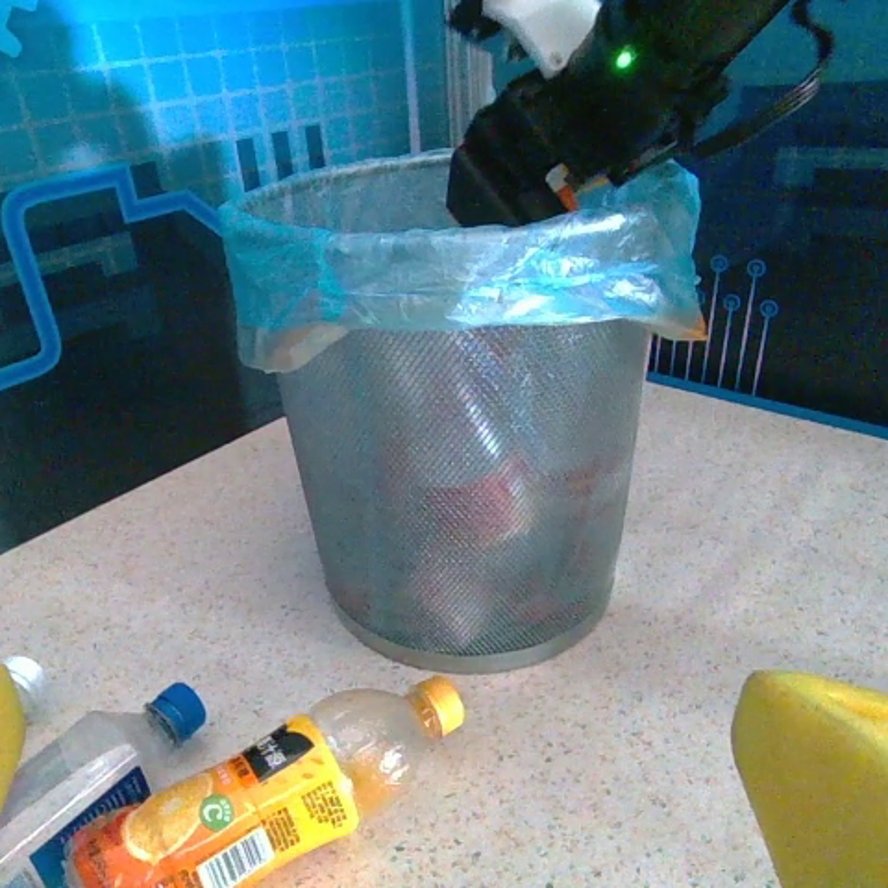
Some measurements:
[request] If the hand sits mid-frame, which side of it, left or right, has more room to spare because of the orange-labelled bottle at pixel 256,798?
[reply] right
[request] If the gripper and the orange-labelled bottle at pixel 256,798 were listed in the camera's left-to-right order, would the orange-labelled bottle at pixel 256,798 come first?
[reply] yes
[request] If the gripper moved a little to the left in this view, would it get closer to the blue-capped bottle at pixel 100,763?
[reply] yes
